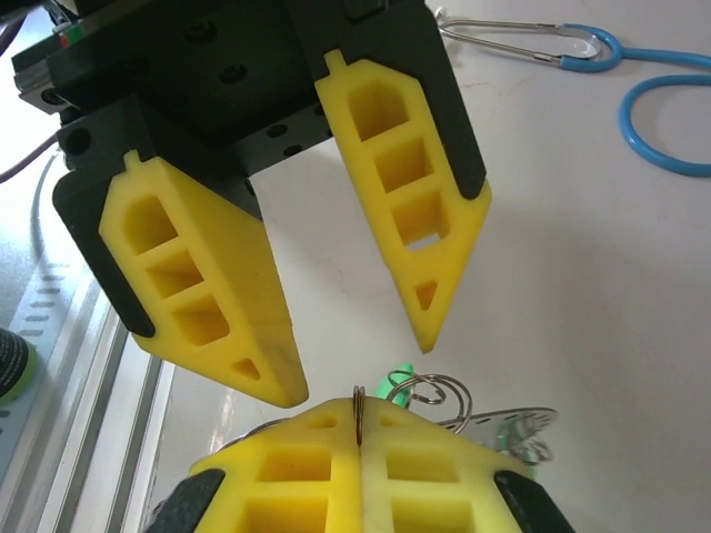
Q1. depth from camera for the spot at <51, 275>
Use inches.
A1. About 12.8 inches.

Q2. What depth would a depth sensor at the camera report for the spot at <148, 465> in inches?
A2. About 10.0 inches.

Q3. Distance, the spot at <227, 32> to the spot at <493, 259> in inches?
A3. About 10.0 inches.

Q4. Need depth of the spot at <450, 219> from the camera. Use inches.
A4. About 3.5 inches.

Q5. Distance of the spot at <227, 32> from the lens in inches?
A5. About 3.7 inches.

